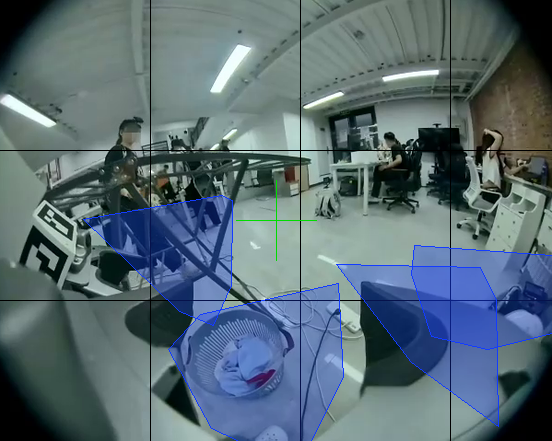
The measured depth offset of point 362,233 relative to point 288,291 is fifty-two centimetres.
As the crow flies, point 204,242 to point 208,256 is forty-six centimetres.
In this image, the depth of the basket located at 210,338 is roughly forty-six centimetres.
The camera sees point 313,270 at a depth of one hundred seven centimetres.
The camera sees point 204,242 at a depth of one hundred eighty-five centimetres.
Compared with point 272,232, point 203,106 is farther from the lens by ninety-three centimetres.
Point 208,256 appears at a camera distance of one hundred forty-nine centimetres.
